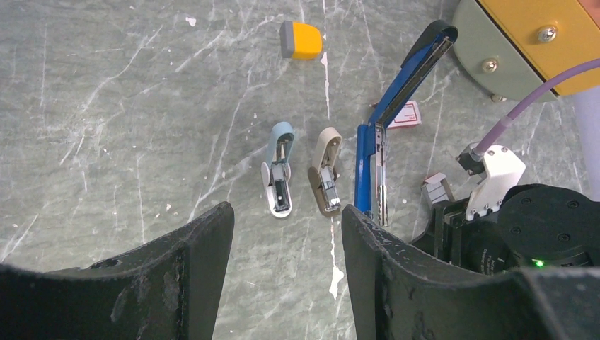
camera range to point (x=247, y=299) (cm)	33.1
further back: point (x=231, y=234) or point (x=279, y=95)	point (x=279, y=95)
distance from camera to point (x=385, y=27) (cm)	48.2
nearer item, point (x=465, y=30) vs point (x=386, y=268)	point (x=386, y=268)
